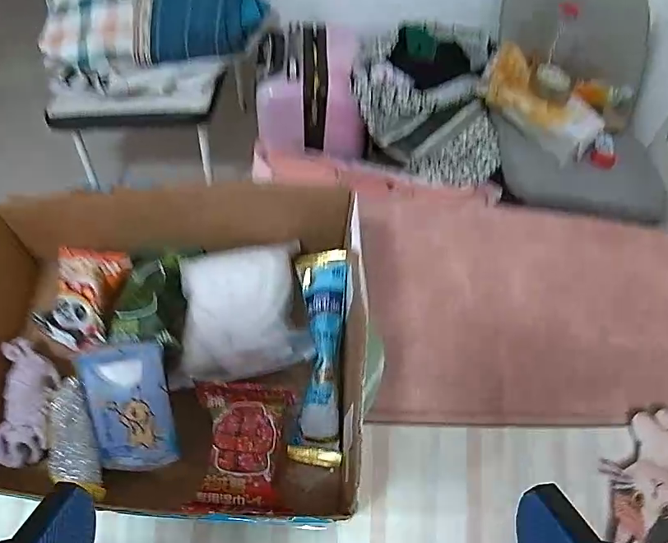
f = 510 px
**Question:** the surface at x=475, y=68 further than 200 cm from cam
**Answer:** no

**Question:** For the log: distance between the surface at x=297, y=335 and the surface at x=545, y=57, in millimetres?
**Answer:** Roughly 1000 mm.

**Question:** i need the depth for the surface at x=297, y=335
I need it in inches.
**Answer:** Depth: 15.9 in.

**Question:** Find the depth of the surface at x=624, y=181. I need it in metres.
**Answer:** 0.984 m from the camera.

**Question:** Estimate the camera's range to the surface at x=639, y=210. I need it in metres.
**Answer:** Estimated at 0.963 m.

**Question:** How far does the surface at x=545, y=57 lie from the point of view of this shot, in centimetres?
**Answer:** Somewhere near 104.3 cm.

